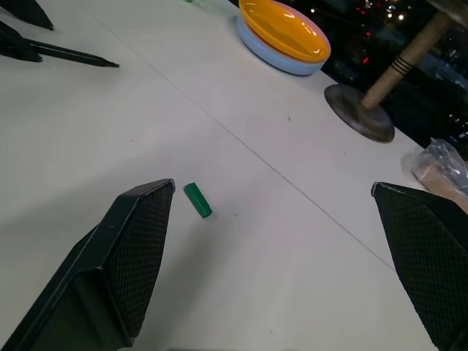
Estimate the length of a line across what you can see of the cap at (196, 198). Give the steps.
Real size ~ 3.5 cm
Edges: (187, 184), (208, 216)
Apparent size = sqrt((208 - 187)**2 + (216 - 184)**2) = 38 px
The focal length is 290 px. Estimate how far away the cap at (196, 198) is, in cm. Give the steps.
Depth = focal length * real size / apparent size = 290 * 3.5 / 38 = 26.7 cm
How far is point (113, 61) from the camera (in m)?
0.362
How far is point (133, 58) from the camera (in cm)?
38.6
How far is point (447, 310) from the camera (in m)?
0.066
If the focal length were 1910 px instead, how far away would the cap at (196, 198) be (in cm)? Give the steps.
Depth = focal length * real size / apparent size = 1910 * 3.5 / 38 = 175.9 cm
